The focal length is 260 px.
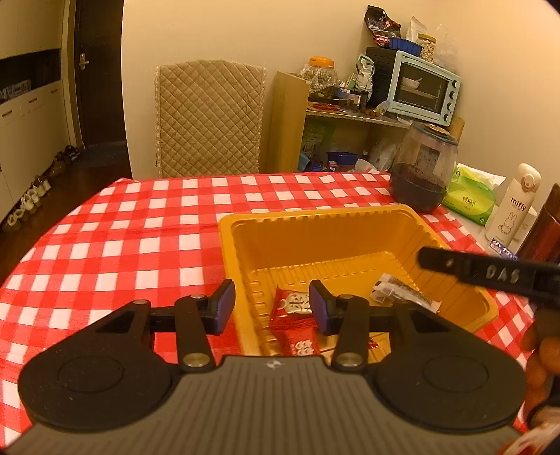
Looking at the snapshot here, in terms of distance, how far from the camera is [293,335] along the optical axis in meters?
0.22

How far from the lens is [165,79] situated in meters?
0.81

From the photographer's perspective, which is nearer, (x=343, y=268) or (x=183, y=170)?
(x=343, y=268)

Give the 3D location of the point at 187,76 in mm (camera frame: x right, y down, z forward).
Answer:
(-321, -542, 838)

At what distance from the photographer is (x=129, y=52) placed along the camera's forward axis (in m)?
0.87

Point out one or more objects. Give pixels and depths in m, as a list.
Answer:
- yellow tray (329, 224): 0.320 m
- dark jar (422, 175): 0.425 m
- quilted chair (208, 119): 0.948 m
- checked tablecloth (140, 231): 0.343 m
- toaster oven (424, 88): 0.991 m

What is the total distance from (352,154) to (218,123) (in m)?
0.66

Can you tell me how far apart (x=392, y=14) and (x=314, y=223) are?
4.725 ft

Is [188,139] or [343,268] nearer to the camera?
[343,268]

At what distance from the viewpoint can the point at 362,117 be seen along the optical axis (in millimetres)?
918

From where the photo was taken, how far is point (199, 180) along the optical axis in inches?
18.79

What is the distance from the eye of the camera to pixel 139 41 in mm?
854

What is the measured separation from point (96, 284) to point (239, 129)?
873 millimetres

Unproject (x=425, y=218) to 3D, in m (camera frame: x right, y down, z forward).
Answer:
(0.300, -0.005, 0.452)

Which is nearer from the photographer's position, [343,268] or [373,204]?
[343,268]

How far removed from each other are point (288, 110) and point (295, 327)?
942 millimetres

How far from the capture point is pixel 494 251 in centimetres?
35.0

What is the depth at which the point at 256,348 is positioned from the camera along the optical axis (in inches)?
6.53
